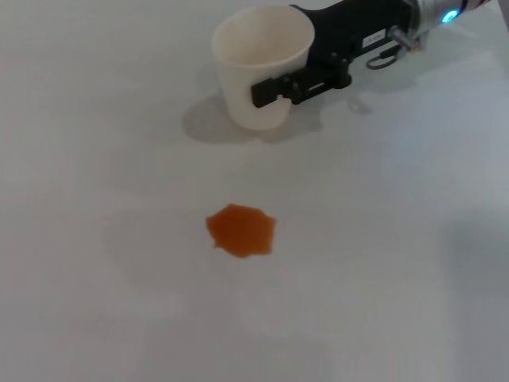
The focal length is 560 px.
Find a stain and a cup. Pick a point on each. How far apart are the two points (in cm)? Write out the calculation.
Stain: pixel (240, 230), depth ≈ 39.9 cm
Cup: pixel (262, 66), depth ≈ 40.7 cm
Gap in the image plane ≈ 12.0 cm
Depth gap = 40.7 - 39.9 = 0.8 cm
Total distance = √(gap in the image plane² + depth gap²) = √(12.0² + 0.8²) = 12.0 cm
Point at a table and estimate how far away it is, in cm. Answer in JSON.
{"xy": [30, 216], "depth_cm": 40.6}
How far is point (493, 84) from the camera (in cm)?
53.1
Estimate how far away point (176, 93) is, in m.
0.515
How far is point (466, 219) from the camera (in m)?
0.411
